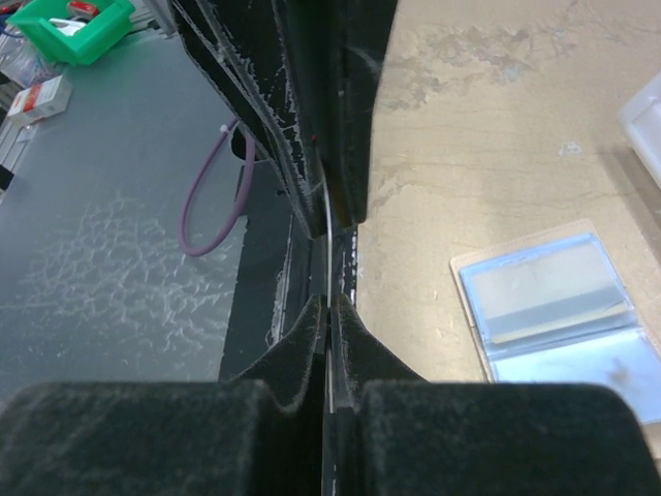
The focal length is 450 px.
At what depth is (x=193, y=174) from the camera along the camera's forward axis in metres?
0.500

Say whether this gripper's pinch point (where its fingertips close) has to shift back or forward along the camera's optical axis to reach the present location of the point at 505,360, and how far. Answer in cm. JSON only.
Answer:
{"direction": "forward", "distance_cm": 14.7}

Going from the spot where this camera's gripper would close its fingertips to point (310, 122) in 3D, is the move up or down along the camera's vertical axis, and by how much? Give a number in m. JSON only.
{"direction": "up", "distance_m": 0.050}

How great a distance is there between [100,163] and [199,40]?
0.512m

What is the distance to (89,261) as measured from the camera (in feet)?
1.599

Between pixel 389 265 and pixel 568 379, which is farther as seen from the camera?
pixel 389 265

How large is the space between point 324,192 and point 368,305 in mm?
232

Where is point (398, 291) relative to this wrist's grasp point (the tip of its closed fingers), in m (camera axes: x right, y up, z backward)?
(0.053, -0.017, -0.202)

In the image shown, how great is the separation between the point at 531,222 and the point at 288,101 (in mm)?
284

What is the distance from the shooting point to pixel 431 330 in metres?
0.326

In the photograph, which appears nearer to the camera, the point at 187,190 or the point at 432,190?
the point at 432,190

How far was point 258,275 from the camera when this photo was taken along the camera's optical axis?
39.5cm

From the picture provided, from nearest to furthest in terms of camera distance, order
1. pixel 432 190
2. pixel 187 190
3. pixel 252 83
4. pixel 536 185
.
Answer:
pixel 252 83
pixel 536 185
pixel 432 190
pixel 187 190

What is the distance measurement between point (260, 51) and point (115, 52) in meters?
0.762

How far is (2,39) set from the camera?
108.0 centimetres

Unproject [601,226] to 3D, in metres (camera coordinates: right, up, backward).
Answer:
(0.197, 0.015, -0.323)

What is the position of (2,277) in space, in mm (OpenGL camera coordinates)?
(-388, -35, -527)

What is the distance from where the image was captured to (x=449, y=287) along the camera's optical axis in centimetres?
33.8

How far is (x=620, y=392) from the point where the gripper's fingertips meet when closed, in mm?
215

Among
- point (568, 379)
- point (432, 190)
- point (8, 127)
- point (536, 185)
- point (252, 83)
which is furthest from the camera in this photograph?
point (8, 127)

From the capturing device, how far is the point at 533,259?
12.66 inches

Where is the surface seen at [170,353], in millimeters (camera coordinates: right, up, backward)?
(-138, -91, -386)

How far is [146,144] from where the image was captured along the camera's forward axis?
22.21 inches

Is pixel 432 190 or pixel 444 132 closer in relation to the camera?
pixel 432 190

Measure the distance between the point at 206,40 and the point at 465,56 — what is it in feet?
1.300

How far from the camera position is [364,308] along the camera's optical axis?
0.353 metres

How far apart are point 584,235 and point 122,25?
2.418ft
